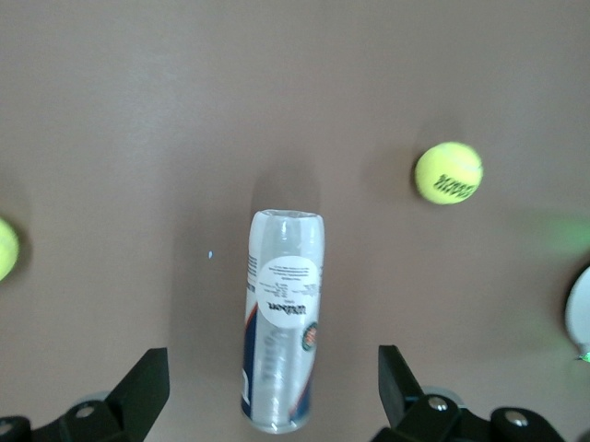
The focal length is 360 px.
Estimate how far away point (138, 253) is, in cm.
35.6
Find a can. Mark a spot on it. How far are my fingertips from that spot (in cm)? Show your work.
Where the fingertips would meet: at (273, 352), depth ~ 16.4 cm
Can: at (283, 331), depth ~ 33.8 cm
Forward = object depth - fingertip depth = 33.8 - 16.4 = 17.4 cm
Right of the fingertips ~ -0.2 cm
Down from the fingertips ~ 4.4 cm
Distance = sqrt(forward**2 + right**2 + down**2) = sqrt(17.4**2 + (-0.2)**2 + 4.4**2) = 17.9 cm
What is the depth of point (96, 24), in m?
0.32
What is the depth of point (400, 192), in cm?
42.5
